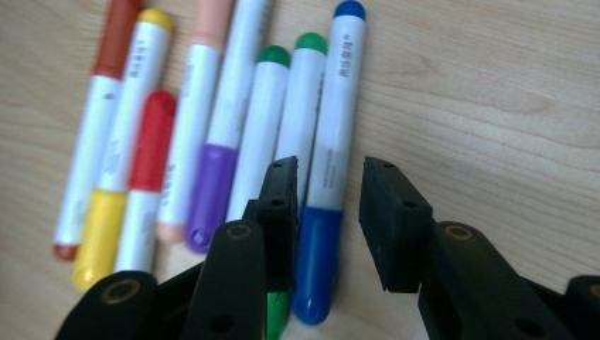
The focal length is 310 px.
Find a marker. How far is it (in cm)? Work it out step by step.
Position in the image: (74, 216)
Edge pixels: (81, 124), (108, 131)
Apparent size = √((108 − 81)² + (131 − 124)²) = 28 px
Physical size ≈ 1.4 cm
Depth = focal length × physical size ÷ apparent size = 310 × 1.4 ÷ 28 = 15.5 cm
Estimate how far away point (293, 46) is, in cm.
14.6
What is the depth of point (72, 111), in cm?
16.5
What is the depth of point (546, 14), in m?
0.128
